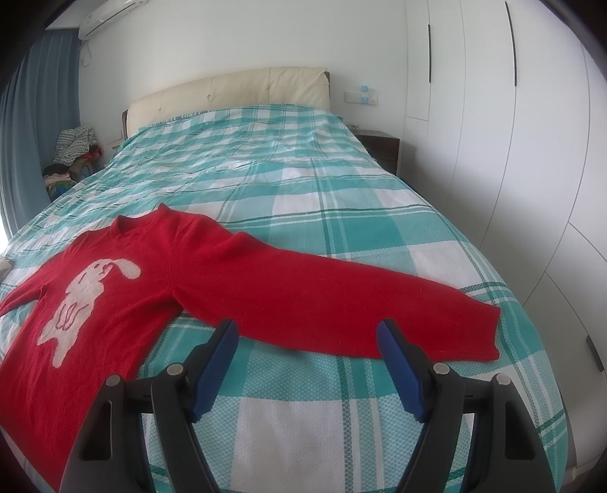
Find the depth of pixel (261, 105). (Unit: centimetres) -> About 119.0 centimetres.
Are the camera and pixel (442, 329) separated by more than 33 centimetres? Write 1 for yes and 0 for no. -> 0
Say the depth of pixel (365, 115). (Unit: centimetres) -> About 147.9 centimetres.
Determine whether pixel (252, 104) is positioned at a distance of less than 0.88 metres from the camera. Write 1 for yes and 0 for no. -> 0
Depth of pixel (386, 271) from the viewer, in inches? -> About 8.9 inches.
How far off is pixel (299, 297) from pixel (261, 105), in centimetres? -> About 141.7 centimetres.
